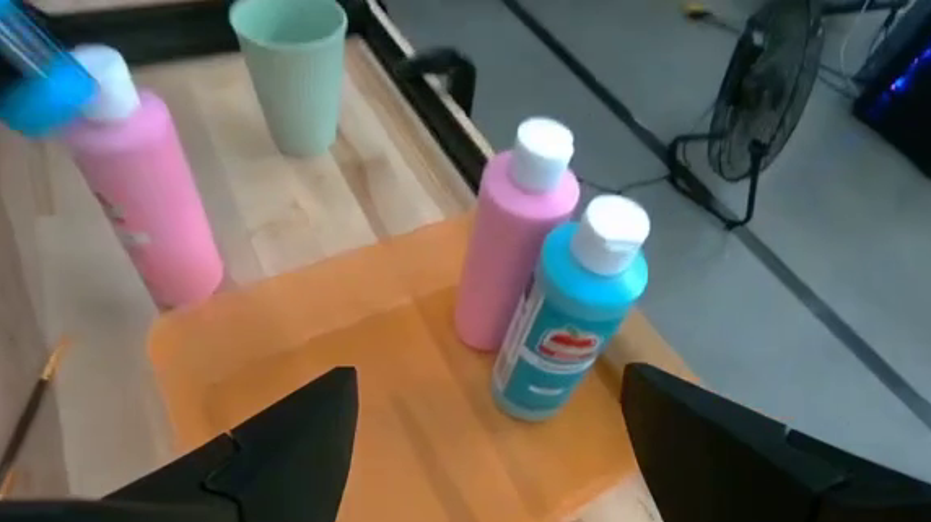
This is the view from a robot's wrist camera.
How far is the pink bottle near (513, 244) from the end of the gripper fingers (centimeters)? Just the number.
16.5
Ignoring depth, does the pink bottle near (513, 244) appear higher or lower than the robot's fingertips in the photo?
higher
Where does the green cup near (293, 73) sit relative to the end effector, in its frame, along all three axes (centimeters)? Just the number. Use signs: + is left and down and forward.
[+12.4, -7.1, +31.3]
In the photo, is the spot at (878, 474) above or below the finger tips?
below
